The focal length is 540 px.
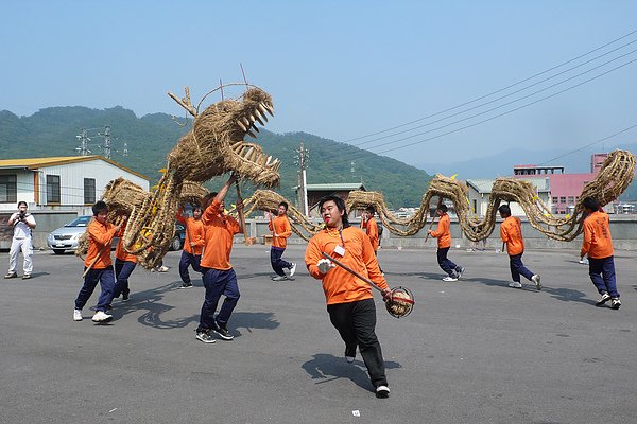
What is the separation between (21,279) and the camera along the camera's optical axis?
13281mm

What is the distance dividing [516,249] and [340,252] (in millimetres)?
7160

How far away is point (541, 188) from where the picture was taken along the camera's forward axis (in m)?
40.7

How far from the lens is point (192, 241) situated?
11.3m

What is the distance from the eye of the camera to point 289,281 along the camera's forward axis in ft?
41.5

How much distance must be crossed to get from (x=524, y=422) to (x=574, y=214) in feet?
25.7

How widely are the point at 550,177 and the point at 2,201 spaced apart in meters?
48.3

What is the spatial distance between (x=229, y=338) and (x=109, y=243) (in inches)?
101

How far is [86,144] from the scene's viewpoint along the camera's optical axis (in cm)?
6738

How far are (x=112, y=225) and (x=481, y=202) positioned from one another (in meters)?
35.5

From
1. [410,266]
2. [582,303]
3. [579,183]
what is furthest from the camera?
[579,183]

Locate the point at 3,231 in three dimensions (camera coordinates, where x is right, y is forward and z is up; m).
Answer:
(-12.33, 21.27, -0.77)

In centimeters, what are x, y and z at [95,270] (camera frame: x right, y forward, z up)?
(-339, 823, -89)

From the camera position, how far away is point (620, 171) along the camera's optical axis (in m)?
9.86

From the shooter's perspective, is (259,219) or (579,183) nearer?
(259,219)

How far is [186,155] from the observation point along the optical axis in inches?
269

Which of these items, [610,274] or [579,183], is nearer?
[610,274]

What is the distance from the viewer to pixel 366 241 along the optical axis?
5.33 metres

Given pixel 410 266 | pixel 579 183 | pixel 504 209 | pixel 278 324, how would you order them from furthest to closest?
pixel 579 183, pixel 410 266, pixel 504 209, pixel 278 324

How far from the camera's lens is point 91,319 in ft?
27.9

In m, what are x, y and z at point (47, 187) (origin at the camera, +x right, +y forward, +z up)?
(-15.53, 31.09, 1.43)

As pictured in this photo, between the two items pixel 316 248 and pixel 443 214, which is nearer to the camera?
pixel 316 248

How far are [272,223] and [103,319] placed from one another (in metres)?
5.40
